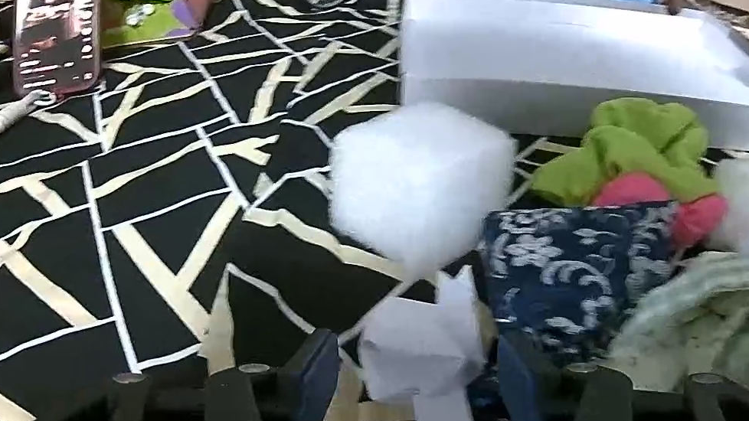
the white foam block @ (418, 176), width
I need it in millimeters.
Something like 69 millimeters.
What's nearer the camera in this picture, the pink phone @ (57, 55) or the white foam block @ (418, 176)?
The white foam block is closest.
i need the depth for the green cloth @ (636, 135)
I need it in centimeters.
Close to 23.5 centimeters.
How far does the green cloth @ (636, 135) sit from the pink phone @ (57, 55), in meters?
Straight line: 0.419 meters.
